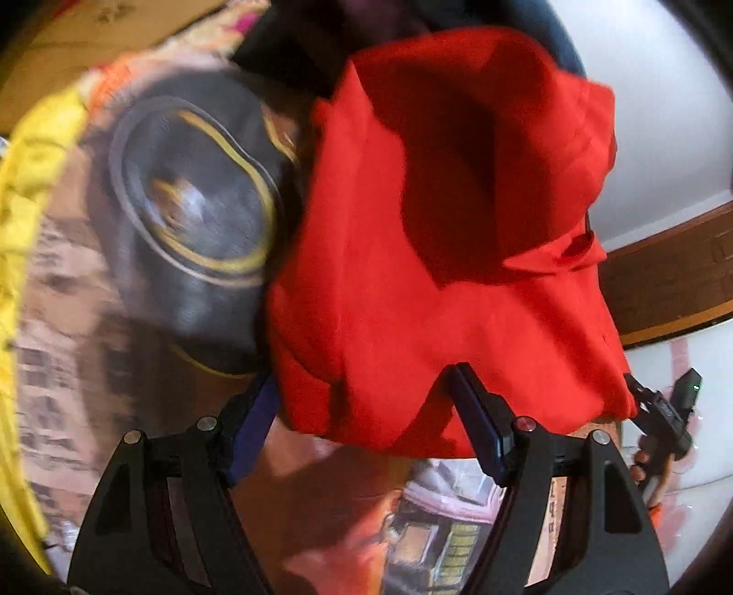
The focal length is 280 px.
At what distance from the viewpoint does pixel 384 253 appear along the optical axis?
115mm

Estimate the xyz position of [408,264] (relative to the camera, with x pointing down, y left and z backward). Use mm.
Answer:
(-13, -18, -119)

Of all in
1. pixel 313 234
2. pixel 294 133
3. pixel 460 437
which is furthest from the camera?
pixel 294 133

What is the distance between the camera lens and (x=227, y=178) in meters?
0.111

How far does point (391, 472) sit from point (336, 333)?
0.085m

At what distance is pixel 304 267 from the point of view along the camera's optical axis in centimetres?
9.2

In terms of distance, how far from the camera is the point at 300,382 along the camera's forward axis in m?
0.099

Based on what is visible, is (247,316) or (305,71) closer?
(247,316)

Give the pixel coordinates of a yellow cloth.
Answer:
[23,229]

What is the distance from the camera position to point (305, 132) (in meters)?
0.141

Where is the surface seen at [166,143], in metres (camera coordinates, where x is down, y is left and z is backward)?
(-0.069, 0.090, -0.089)

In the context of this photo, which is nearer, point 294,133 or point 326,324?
point 326,324

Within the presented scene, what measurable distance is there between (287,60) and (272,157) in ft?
0.288

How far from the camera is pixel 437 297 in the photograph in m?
0.123

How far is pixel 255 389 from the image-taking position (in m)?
0.089

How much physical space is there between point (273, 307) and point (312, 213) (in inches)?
1.43

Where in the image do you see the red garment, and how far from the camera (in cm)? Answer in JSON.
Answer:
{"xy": [434, 229], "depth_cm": 12.1}

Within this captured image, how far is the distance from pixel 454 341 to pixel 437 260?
1.48 inches

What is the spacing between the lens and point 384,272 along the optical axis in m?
0.115
